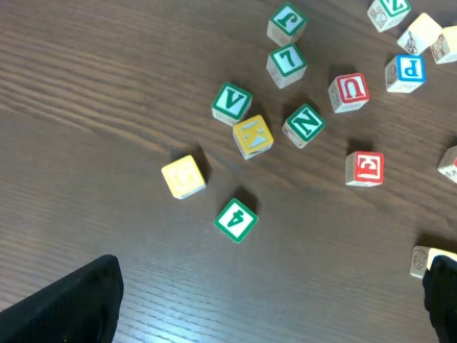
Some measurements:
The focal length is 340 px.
distance from camera to the cube located at (286, 62)?
=> 13.4 in
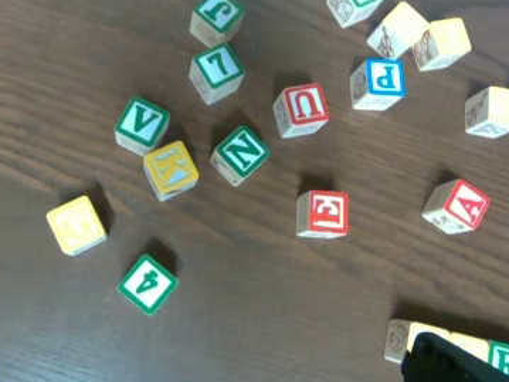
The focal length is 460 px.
distance from camera to the wooden block located at (216, 68)?
=> 13.4 in
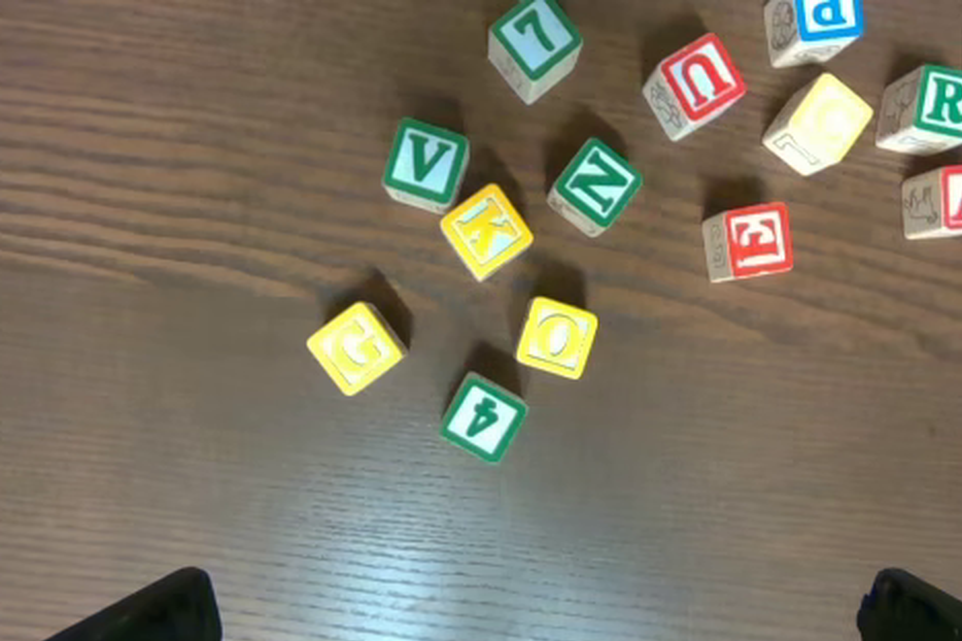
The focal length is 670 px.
distance from camera to the block located at (697, 83)?
=> 11.4 in
